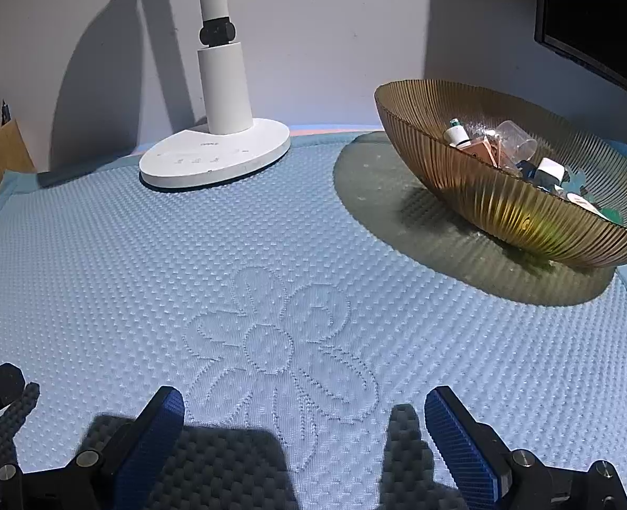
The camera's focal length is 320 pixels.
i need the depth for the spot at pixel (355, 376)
13.5 centimetres from the camera.

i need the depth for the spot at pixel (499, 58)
31.5 centimetres from the camera.

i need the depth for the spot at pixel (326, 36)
32.0 centimetres from the camera.

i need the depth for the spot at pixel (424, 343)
14.6 centimetres from the camera.

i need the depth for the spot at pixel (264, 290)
17.6 centimetres from the camera.

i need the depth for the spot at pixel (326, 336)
15.2 centimetres from the camera.

